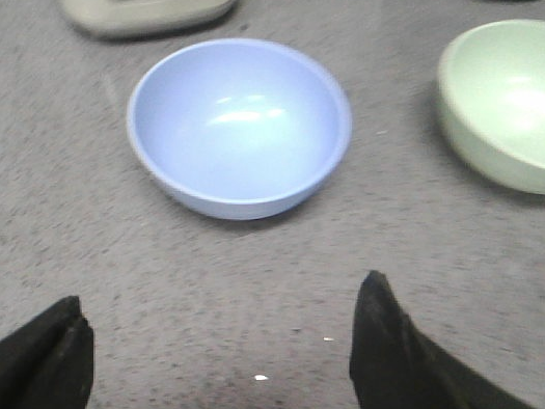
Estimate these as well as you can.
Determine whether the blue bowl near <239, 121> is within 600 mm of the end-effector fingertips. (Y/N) Y
